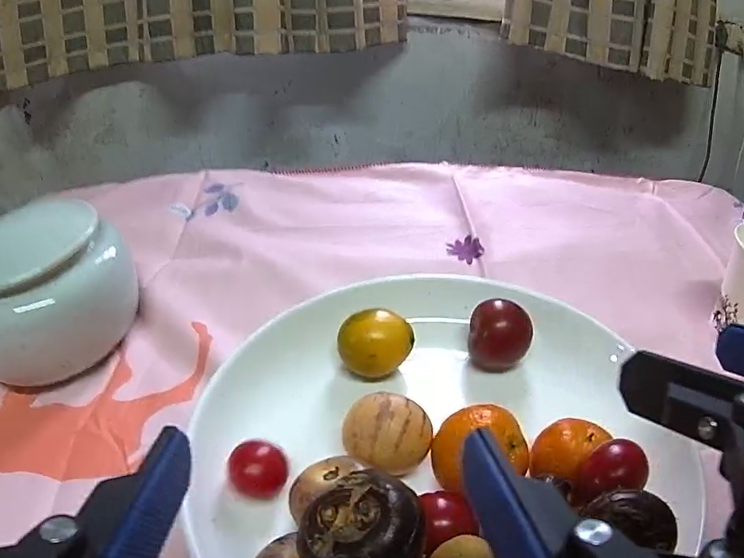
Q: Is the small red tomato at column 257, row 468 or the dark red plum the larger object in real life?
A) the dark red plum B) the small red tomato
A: A)
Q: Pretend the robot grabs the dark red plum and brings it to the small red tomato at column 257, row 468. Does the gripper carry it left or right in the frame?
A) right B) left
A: B)
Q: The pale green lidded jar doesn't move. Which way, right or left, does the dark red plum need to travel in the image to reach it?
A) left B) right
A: A)
